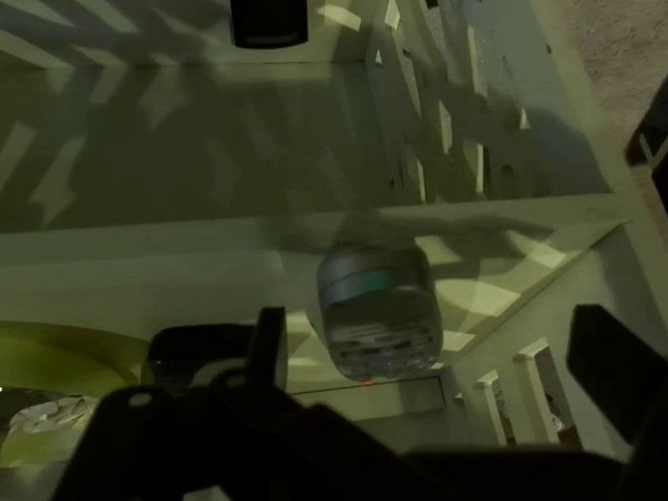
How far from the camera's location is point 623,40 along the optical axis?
117.6cm

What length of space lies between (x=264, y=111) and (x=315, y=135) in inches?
2.05

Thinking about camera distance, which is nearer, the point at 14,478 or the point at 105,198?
the point at 14,478

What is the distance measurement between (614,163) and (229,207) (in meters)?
0.308

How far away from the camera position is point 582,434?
0.228m

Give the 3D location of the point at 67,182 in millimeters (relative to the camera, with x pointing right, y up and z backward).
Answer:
(-214, 54, -434)

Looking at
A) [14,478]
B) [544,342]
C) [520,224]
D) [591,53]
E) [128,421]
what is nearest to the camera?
[128,421]

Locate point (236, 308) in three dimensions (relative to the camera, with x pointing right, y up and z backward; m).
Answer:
(-0.038, -0.022, -0.210)

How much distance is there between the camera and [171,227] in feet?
0.555

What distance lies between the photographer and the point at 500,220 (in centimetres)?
18.5

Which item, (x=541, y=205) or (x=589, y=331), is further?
(x=541, y=205)

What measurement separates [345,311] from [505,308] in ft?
0.399

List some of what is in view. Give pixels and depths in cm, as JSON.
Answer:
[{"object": "grey remote", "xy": [379, 317], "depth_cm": 17.2}, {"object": "black phone", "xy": [198, 353], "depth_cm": 21.6}]

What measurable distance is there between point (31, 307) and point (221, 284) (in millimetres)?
63

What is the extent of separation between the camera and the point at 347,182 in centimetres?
47.0

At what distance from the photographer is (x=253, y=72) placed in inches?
20.23

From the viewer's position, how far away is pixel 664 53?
122.4 centimetres

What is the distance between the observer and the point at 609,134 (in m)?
0.210
